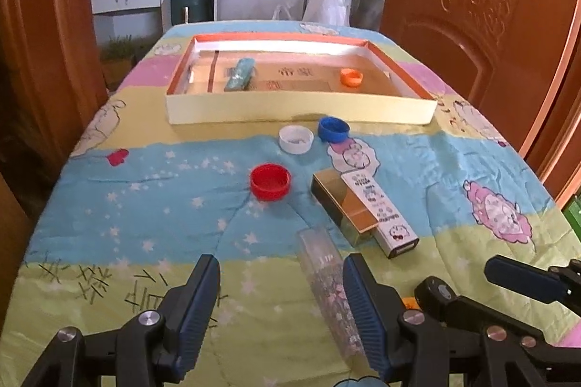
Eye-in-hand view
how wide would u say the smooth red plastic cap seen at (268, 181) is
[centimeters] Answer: Around 3.1 cm
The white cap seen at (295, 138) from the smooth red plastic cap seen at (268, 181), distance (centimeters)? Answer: Around 6.2 cm
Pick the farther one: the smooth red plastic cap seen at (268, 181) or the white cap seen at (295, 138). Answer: The white cap
